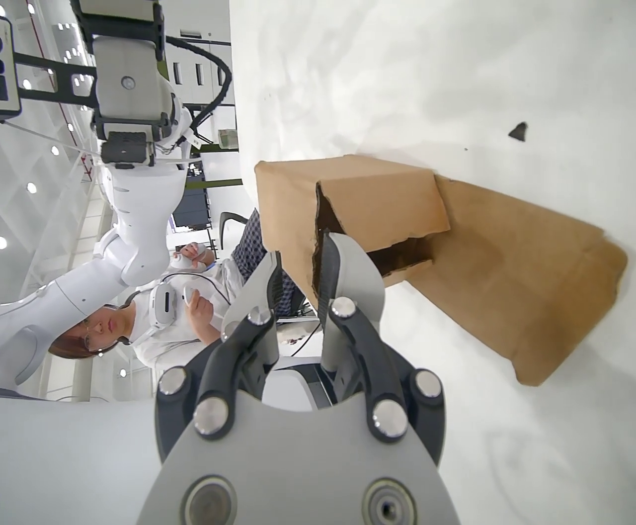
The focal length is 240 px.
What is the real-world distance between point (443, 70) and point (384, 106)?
4.4 cm

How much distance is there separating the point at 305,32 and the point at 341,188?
0.647ft

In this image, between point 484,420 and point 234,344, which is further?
point 484,420

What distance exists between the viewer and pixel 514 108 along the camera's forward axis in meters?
0.092

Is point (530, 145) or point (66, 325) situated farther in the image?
point (66, 325)

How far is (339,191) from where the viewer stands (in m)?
0.108

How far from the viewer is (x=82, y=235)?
178.76 inches

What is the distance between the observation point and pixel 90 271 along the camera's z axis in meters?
0.415

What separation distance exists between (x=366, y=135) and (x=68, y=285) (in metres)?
0.555

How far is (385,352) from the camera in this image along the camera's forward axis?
7.0 centimetres

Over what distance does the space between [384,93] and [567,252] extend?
134 millimetres

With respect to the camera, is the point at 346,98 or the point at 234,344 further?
the point at 346,98

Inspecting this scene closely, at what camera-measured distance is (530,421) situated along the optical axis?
0.362 feet

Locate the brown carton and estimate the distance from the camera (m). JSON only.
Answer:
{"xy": [503, 269], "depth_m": 0.111}

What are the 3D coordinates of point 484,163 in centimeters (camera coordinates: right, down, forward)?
(8.2, -4.1, 10.8)

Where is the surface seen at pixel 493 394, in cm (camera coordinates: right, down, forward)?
(10.6, 8.5, 12.9)

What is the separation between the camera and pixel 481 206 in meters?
0.114

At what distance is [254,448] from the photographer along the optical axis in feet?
0.161
